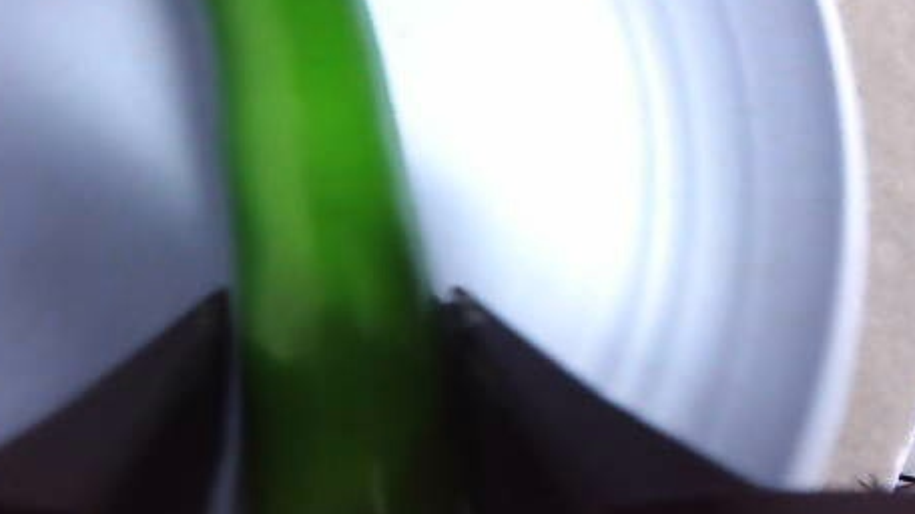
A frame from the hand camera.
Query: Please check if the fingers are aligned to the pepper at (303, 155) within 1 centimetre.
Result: No
